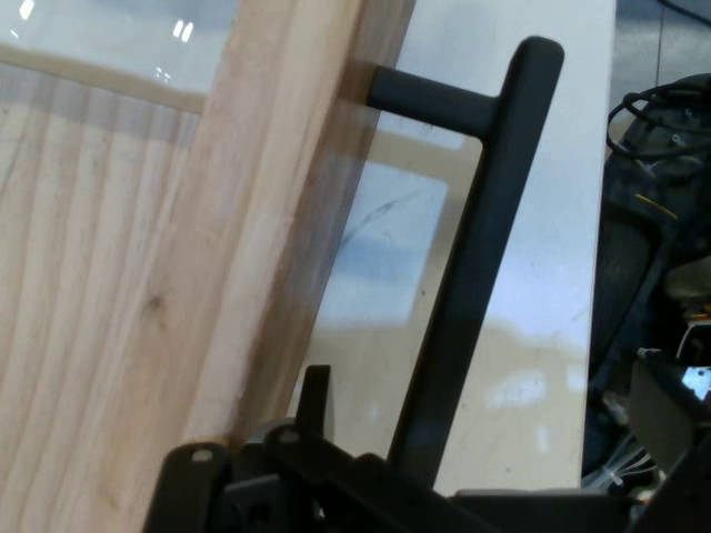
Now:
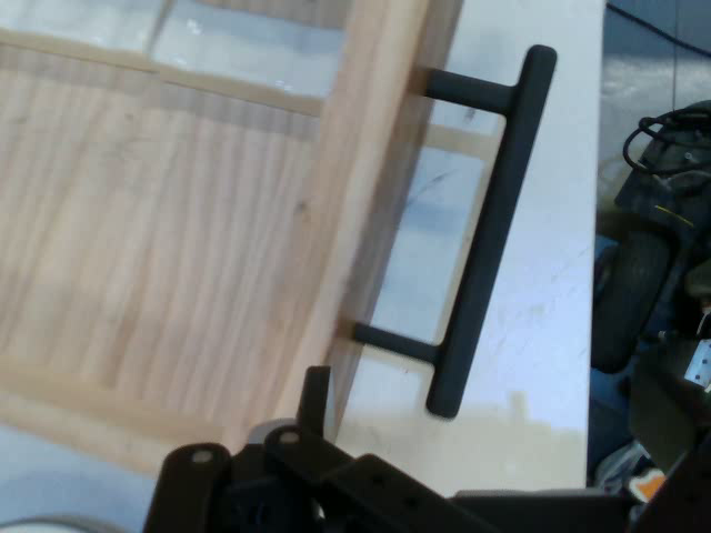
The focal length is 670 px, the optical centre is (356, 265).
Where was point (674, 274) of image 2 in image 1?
[655, 273]
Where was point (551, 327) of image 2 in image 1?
[536, 422]
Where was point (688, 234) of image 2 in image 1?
[671, 229]
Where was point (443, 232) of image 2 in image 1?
[392, 285]
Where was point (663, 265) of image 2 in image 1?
[643, 264]
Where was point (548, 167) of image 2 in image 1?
[536, 196]
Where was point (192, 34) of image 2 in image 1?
out of view
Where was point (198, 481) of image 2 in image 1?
on the gripper
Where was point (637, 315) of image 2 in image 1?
[612, 320]
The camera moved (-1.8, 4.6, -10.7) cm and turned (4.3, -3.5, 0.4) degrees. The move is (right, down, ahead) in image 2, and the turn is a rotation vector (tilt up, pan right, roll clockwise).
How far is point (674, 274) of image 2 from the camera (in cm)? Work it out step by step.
In image 1: (655, 273)
Lens distortion: small
Corrected for the turn = (655, 273) rotated by (-4.3, 3.5, -0.4) degrees = (707, 322)
Parallax in y = 322 − 274 = 48 px
Pixels from centre = 322 − 265 = 57 px
Depth = (focal length × move down − pixels from centre × move ahead) ÷ parallax = (670 × 4.6 − 57 × (-10.7)) ÷ 48 = (3082 − (-609.9)) ÷ 48 = 3691.9 ÷ 48 = 76.9 cm
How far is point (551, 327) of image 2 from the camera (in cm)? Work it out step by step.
In image 1: (536, 422)
Lens distortion: small
Corrected for the turn = (536, 422) rotated by (-4.3, 3.5, -0.4) degrees = (586, 478)
Parallax in y = 478 − 327 = 151 px
Pixels from centre = 478 − 265 = 213 px
Depth = (focal length × move down − pixels from centre × move ahead) ÷ parallax = (670 × 4.6 − 213 × (-10.7)) ÷ 151 = (3082 − (-2279.1)) ÷ 151 = 5361.1 ÷ 151 = 35.5 cm
